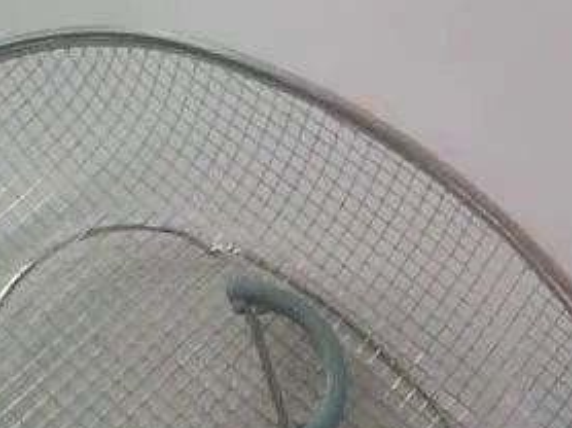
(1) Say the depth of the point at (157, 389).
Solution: 37.1 cm
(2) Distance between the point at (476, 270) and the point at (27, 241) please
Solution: 17.3 cm
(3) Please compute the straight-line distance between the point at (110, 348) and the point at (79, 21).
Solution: 15.1 cm
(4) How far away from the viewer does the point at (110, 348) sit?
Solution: 38.0 cm
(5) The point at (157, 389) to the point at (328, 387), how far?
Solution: 6.3 cm
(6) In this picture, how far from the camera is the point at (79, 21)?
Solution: 45.1 cm
